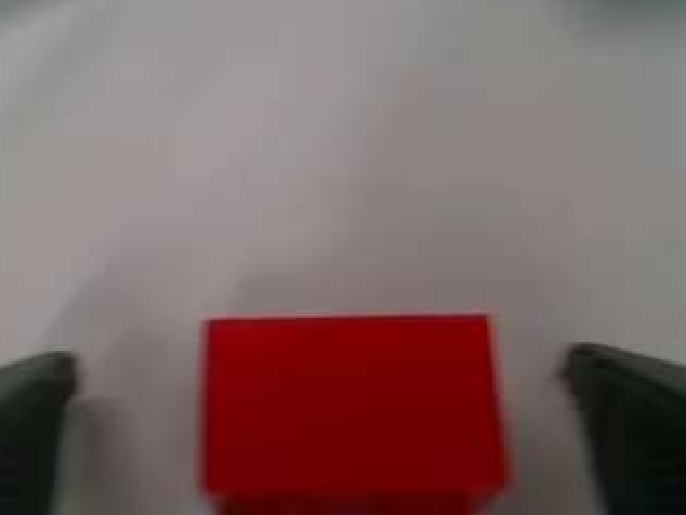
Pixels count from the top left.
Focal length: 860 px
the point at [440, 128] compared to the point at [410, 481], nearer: The point at [410, 481]
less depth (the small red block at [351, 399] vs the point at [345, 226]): The small red block at [351, 399]
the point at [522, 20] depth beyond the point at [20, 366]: 44mm
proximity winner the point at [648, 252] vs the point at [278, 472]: The point at [278, 472]
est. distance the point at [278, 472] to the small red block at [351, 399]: 11mm
